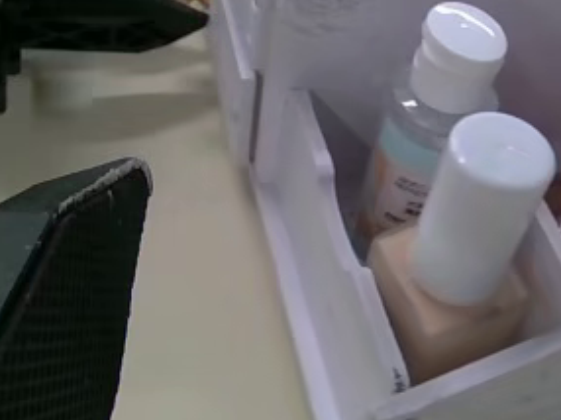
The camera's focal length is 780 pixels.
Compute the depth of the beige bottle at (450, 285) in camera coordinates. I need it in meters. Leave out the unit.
0.183
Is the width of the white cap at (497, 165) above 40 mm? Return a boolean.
False
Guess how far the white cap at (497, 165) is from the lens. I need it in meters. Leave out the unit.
0.167
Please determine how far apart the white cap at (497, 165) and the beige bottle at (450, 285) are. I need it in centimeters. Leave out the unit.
3.4
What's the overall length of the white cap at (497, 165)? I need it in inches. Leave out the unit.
1.9
